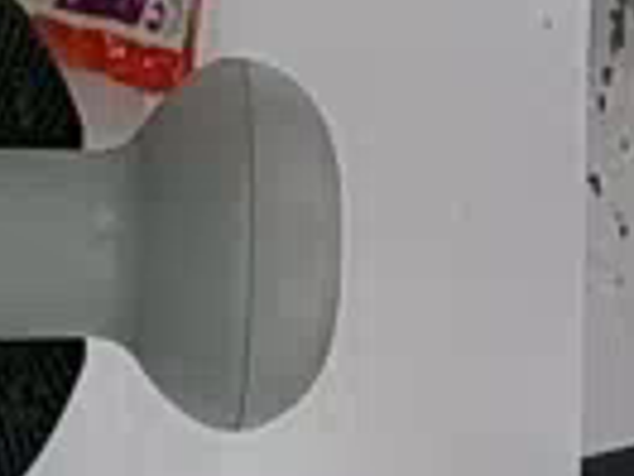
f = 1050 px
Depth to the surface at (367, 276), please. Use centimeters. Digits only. 40.3
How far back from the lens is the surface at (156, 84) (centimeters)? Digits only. 31.1
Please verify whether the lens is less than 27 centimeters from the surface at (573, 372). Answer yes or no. No.
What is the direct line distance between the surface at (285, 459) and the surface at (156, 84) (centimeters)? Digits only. 14.6
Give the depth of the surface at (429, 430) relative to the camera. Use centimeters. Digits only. 42.9
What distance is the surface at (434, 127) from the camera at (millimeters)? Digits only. 427
